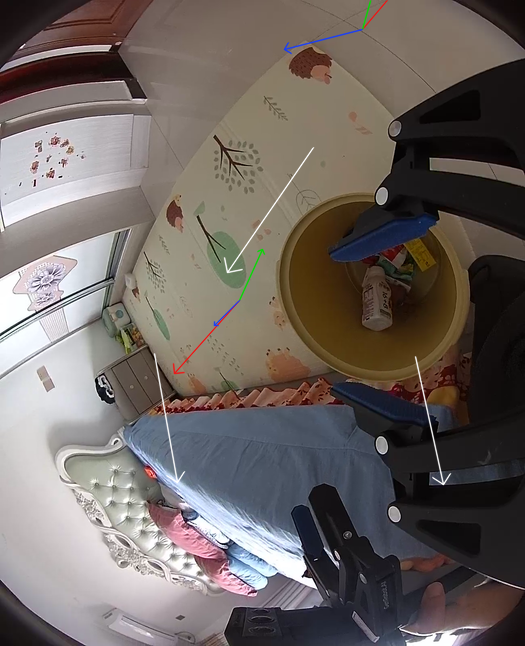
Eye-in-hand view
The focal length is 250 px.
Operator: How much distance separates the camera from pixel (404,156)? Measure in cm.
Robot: Approx. 6.7 centimeters.
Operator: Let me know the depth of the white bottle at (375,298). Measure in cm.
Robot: Approx. 45.4 centimeters.
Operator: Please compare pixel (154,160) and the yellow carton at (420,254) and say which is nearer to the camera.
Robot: The yellow carton at (420,254).
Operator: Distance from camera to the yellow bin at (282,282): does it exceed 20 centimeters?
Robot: Yes.
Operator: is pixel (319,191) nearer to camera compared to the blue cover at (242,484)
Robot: No.
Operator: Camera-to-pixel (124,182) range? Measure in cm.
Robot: Approx. 88.3 centimeters.
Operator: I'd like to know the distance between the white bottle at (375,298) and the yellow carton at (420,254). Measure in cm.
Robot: Approx. 14.3 centimeters.
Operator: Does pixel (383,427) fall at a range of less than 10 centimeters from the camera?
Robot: Yes.
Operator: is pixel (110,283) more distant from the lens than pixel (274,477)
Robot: Yes.
